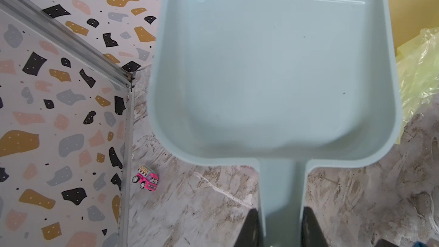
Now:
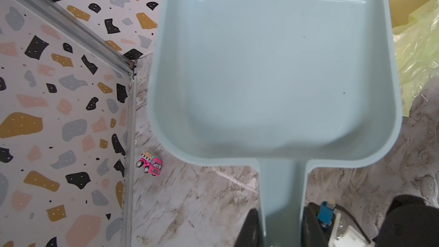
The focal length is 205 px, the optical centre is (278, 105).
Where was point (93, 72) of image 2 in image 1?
[91, 86]
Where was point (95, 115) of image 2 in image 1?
[92, 129]
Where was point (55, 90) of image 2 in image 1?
[52, 106]
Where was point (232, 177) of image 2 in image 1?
[228, 193]
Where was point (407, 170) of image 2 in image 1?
[404, 187]
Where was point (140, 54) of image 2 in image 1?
[138, 66]
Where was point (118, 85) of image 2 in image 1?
[116, 97]
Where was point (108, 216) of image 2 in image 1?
[104, 231]
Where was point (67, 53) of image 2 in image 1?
[66, 68]
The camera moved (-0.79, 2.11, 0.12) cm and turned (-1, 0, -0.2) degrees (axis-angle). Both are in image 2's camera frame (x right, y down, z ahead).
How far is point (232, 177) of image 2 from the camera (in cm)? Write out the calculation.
Match in image 1: (228, 193)
Lens distortion: small, but non-square pixels can throw off triangulation
Estimated depth ~ 40.1 cm
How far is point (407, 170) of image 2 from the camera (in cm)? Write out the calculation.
Match in image 1: (404, 187)
Lens distortion: small, but non-square pixels can throw off triangulation
Estimated depth ~ 34.3 cm
